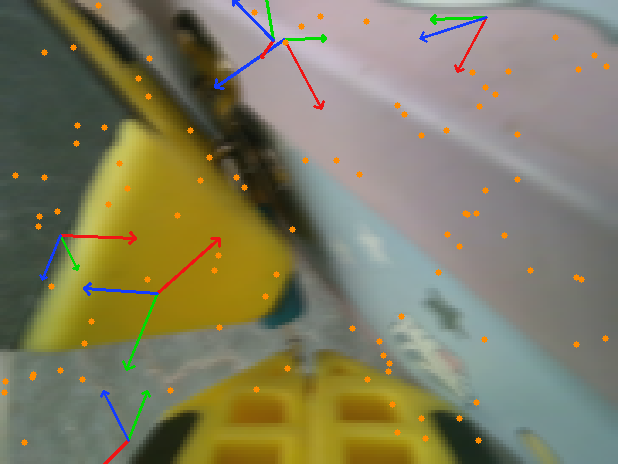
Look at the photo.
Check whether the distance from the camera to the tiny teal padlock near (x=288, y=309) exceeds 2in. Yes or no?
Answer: Yes
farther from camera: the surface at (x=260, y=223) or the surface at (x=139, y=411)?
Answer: The surface at (x=139, y=411) is deeper.
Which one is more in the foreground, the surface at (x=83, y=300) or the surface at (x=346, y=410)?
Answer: The surface at (x=83, y=300).
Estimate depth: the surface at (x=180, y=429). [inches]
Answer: Roughly 2.4in from the viewpoint.
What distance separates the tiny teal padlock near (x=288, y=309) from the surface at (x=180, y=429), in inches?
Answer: I'd say 1.2in.
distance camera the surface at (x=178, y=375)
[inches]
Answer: I'd estimate 7.8in.
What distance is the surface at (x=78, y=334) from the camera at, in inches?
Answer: Looks like 2.0in.
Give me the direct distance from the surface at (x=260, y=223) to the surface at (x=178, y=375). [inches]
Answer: I get 6.5in.
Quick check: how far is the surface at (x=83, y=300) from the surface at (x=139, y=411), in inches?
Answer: My estimate is 7.3in.
